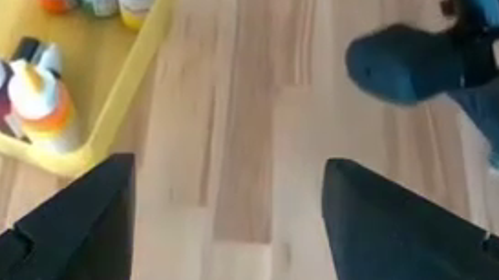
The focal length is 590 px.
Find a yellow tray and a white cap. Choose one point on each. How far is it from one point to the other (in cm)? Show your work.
Yellow tray: pixel (106, 52), depth ≈ 46.3 cm
White cap: pixel (33, 81), depth ≈ 33.4 cm
Offset in the image plane ≈ 3.4 cm
Depth offset = 46.3 - 33.4 = 12.9 cm
Straight-line distance = √(offset in the image plane² + depth offset²) = √(3.4² + 12.9²) = 13.3 cm
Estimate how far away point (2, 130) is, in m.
0.376
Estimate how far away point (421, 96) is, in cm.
31.1
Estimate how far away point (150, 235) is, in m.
0.396
